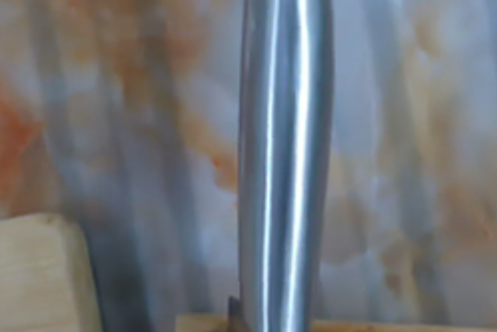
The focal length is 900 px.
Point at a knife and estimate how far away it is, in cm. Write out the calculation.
Pixel: (286, 47)
Edges: (238, 194), (322, 198)
Size in pixels = √((322 − 238)² + (198 − 194)²) = 84 px
Physical size ≈ 2.2 cm
Depth = focal length × physical size / size in pixels = 900 × 2.2 / 84 = 23.6 cm
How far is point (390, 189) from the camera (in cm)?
30.7
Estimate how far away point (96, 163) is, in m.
0.33
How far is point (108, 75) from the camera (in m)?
0.32
